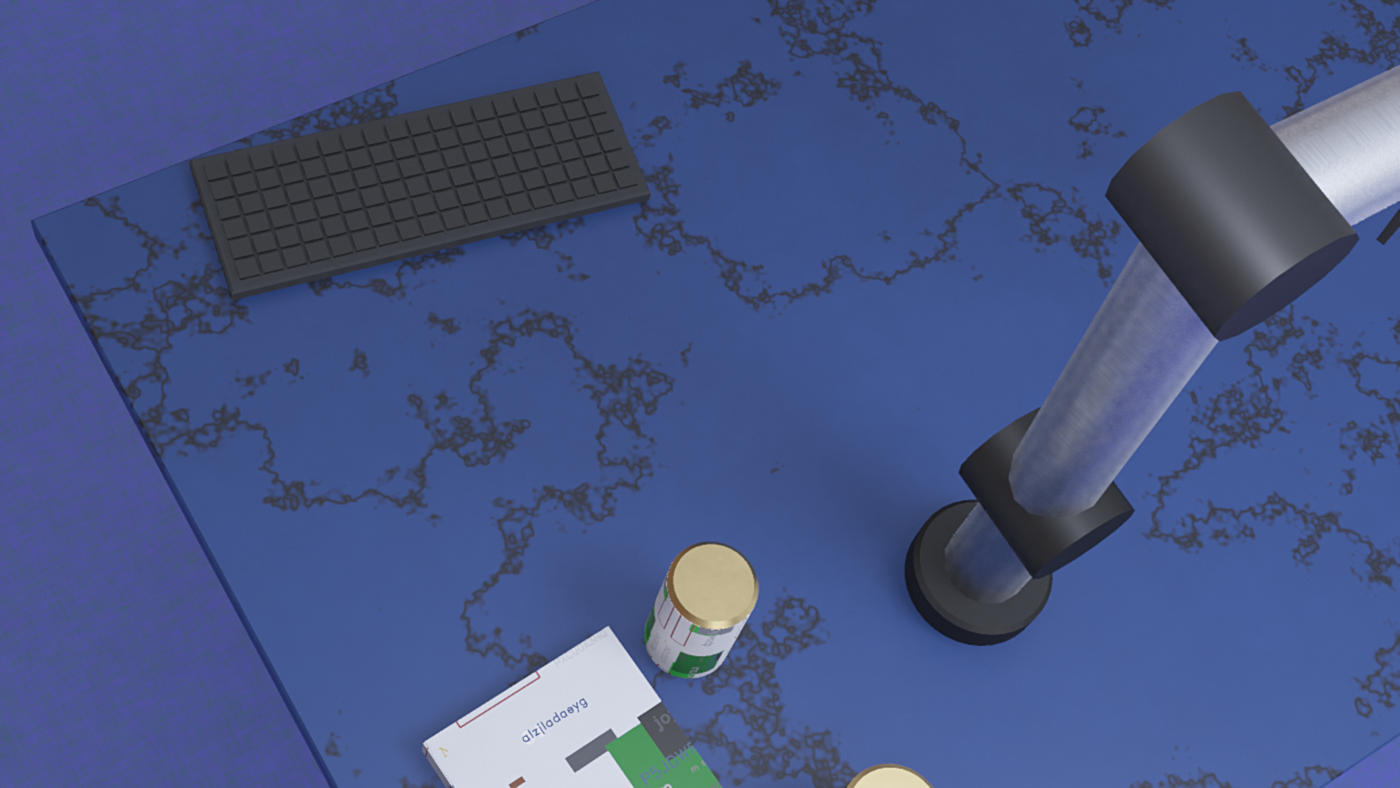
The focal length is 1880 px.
d(the can at (700, 609), the keyboard at (415, 183)) ... 0.47 m.
farther from lens, the can at (700, 609) or the keyboard at (415, 183) ... The keyboard.
the spot at pixel (603, 634) compared to the spot at pixel (849, 82), nearer ... The spot at pixel (603, 634).
lens-to-spot at pixel (177, 49) distance ... 2.42 m.
nearer the camera, the spot at pixel (136, 583) or the spot at pixel (279, 220) ... The spot at pixel (279, 220).
distance camera to the spot at pixel (118, 744) ... 2.02 m.
